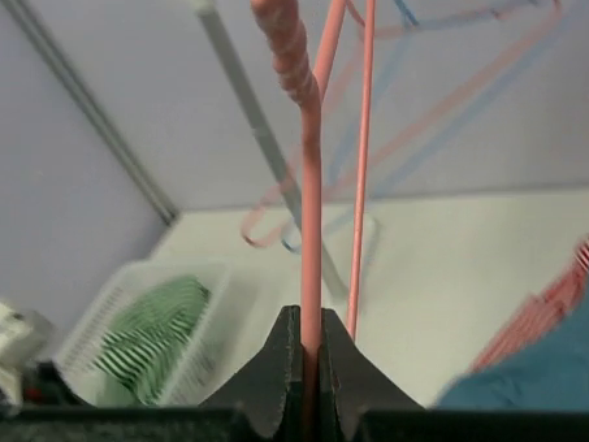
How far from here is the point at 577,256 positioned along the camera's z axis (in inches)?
26.55

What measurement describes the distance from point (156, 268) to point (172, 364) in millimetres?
231

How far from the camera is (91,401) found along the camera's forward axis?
2.237ft

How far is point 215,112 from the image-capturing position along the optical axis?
38.27 inches

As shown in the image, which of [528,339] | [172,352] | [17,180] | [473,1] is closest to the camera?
[528,339]

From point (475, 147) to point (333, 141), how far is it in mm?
243

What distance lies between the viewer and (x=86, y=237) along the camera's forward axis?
106.0 centimetres

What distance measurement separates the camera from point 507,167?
32.36 inches

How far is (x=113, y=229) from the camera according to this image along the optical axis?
1119mm

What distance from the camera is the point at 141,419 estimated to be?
0.108ft

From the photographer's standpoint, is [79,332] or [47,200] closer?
[79,332]

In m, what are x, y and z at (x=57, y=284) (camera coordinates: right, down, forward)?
(-0.459, 0.124, 1.000)

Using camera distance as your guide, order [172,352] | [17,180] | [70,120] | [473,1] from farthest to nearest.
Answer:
[70,120] > [17,180] > [172,352] > [473,1]

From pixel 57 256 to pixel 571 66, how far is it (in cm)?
93.5

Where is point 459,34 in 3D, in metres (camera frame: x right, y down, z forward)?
(0.228, -0.257, 0.707)

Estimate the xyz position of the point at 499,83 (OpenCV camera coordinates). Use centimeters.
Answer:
(29.7, -19.8, 73.3)

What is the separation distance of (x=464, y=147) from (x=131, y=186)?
72.8 centimetres

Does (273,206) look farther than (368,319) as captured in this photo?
Yes

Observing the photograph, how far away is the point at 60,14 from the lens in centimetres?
94.4

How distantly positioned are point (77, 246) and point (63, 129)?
23.1 cm

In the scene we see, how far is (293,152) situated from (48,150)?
466 millimetres

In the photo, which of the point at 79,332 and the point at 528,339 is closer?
the point at 528,339

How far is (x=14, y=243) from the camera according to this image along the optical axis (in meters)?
0.931
